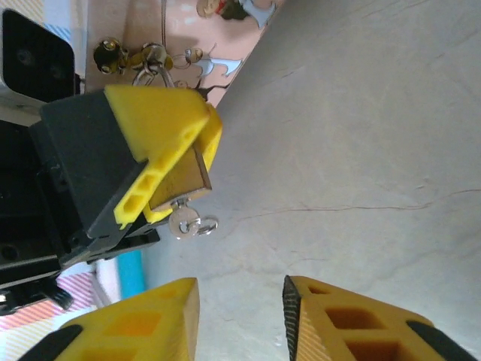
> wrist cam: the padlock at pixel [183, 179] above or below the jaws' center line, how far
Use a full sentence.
On the wrist cam picture, the padlock at pixel [183, 179] is away from where the fingers aim, vertically, by 1.6 cm up.
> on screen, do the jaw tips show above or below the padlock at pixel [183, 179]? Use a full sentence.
The jaw tips appear below the padlock at pixel [183, 179] in the photo.
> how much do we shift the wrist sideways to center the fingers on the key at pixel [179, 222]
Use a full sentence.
The side offset from the fingertips to the key at pixel [179, 222] works out to 2.8 cm to the left.
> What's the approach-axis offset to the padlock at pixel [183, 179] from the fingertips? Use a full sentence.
The remaining forward travel before the fingers are even with the padlock at pixel [183, 179] is 4.9 cm.
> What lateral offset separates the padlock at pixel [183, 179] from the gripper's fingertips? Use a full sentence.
The lateral offset of the padlock at pixel [183, 179] from the gripper fingertips is 2.5 cm to the left.
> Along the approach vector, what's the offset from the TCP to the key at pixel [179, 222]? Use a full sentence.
Depth-wise, along the approach, the key at pixel [179, 222] lies in front of the fingers by 4.3 cm.
